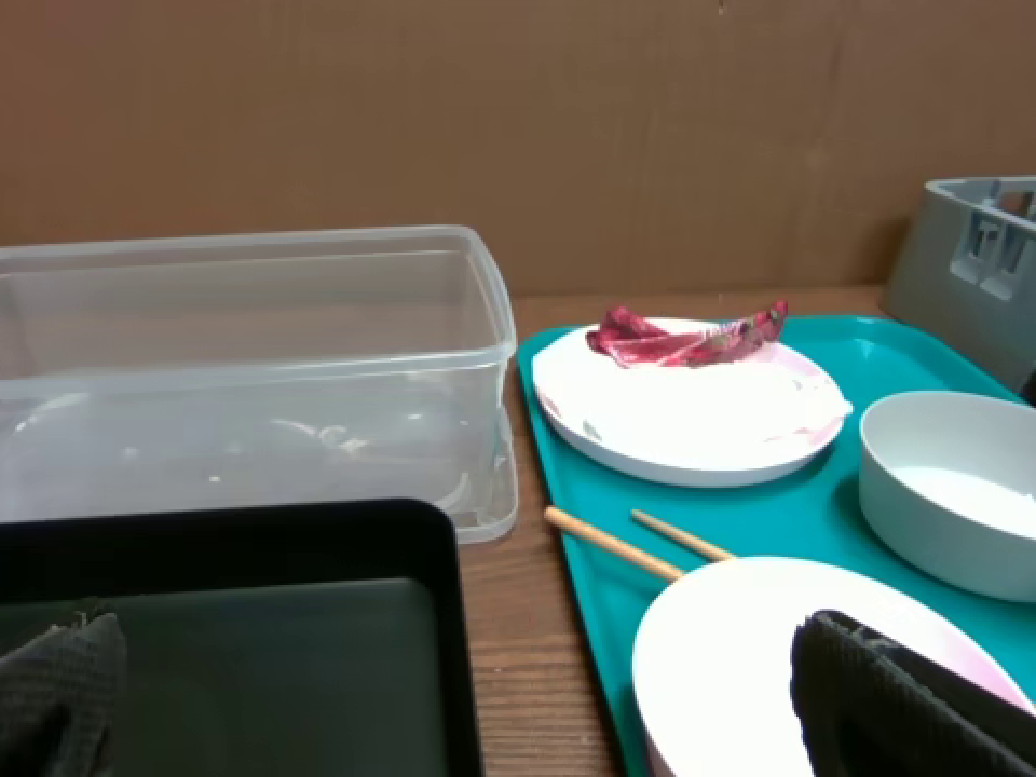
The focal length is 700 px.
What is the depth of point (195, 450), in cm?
30.7
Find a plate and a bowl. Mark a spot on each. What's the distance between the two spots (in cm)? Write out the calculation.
Plate: pixel (706, 428), depth ≈ 42.0 cm
Bowl: pixel (1004, 497), depth ≈ 35.2 cm
Offset across the image ≈ 13.2 cm
Depth offset = 42.0 − 35.2 = 6.8 cm
Distance = √(offset across the image² + depth offset²) = √(13.2² + 6.8²) = 14.8 cm
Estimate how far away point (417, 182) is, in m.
0.58
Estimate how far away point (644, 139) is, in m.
0.56
